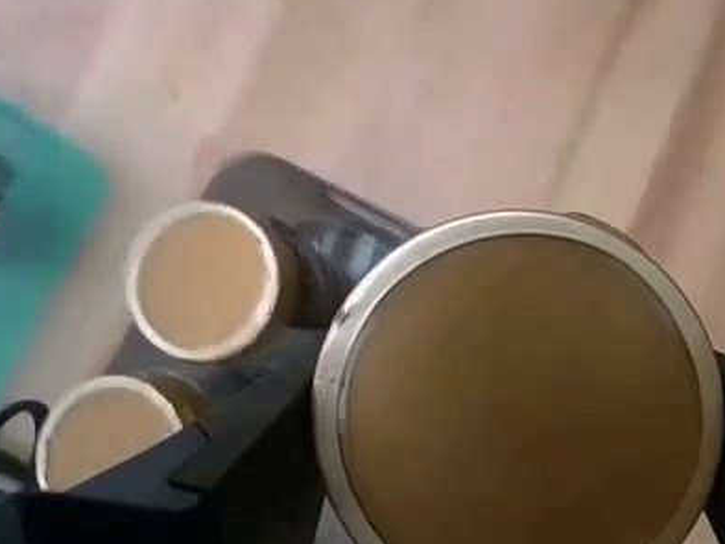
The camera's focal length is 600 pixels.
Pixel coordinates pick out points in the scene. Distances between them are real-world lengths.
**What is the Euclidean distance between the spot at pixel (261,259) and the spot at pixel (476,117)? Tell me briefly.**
Approximately 6.6 inches.

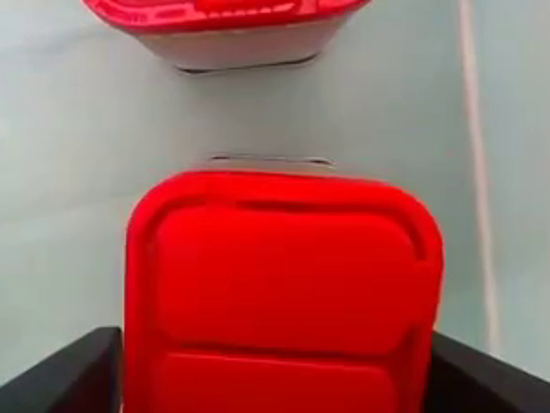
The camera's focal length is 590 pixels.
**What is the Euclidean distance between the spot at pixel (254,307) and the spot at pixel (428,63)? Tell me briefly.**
Approximately 4.1 inches.

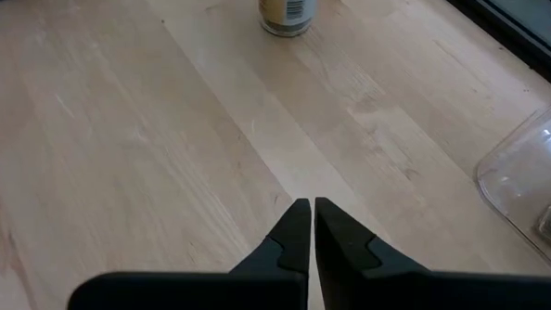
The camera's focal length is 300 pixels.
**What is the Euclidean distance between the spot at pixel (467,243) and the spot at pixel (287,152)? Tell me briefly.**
Approximately 6.5 inches.

